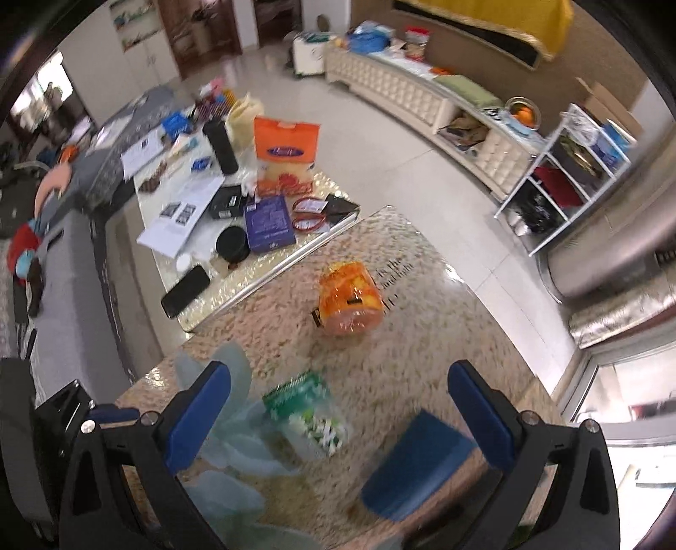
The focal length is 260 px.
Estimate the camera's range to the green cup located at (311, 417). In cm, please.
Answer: Maybe 18.5 cm.
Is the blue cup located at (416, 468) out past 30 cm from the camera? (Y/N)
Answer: N
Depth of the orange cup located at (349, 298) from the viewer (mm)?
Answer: 226 mm or so.
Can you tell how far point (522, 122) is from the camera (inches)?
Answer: Depth: 34.8 in.
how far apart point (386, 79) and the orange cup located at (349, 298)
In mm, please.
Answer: That's roughly 1825 mm.
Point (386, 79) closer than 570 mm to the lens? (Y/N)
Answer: N
